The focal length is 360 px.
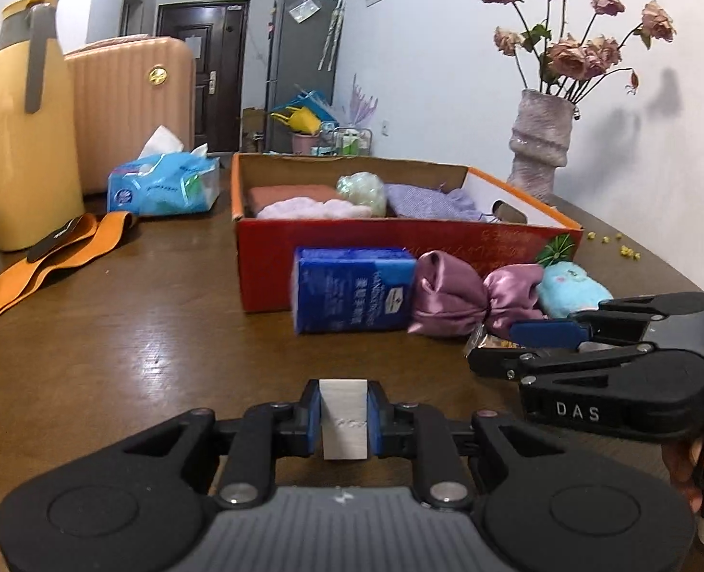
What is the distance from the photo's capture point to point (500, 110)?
105.2 cm

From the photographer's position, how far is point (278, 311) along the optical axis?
25.5cm

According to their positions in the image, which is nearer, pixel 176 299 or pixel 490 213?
pixel 176 299

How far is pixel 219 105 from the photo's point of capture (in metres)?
4.006

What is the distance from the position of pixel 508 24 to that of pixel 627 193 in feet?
2.423

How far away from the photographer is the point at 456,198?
475mm

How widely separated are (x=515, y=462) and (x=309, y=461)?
116 mm

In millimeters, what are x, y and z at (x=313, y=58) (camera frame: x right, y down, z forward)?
(-319, -1939, 2605)

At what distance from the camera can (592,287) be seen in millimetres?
275

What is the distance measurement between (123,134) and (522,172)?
0.753m

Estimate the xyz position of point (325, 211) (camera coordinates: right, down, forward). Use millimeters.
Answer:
(-25, -70, 334)

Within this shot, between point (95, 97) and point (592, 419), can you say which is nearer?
point (592, 419)

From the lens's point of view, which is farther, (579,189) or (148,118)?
(579,189)

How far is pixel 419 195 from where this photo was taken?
432 millimetres

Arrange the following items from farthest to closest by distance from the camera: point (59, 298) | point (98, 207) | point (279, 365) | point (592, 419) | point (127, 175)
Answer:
point (98, 207), point (127, 175), point (59, 298), point (279, 365), point (592, 419)

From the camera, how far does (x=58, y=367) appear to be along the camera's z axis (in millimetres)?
171

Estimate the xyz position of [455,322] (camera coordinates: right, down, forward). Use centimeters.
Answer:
(6.9, 2.4, 23.4)

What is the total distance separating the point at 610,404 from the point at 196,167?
17.34 inches

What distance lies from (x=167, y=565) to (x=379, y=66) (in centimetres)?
235.4

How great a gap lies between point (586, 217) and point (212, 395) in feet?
2.750

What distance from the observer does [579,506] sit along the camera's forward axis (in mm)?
46

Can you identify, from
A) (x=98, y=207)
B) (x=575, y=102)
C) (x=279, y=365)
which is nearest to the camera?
(x=279, y=365)

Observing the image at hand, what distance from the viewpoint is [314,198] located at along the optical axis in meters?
0.384
